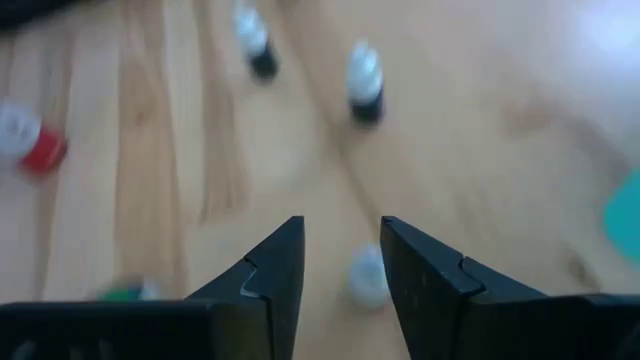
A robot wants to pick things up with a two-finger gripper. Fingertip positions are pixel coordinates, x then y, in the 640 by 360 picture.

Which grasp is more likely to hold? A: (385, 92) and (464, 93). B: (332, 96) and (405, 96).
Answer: B

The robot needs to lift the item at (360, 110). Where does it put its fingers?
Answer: [[310, 111], [426, 88]]

